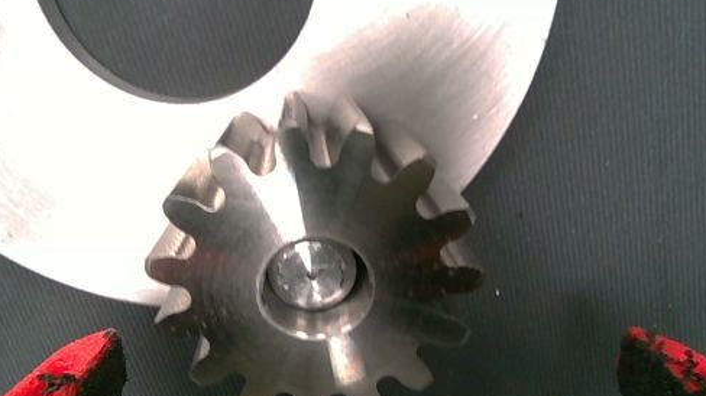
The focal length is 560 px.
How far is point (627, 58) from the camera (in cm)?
11.2
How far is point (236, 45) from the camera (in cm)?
10.7
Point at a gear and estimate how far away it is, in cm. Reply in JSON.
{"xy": [311, 252], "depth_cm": 8.9}
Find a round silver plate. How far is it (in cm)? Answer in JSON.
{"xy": [28, 145], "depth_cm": 10.6}
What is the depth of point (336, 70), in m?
0.103
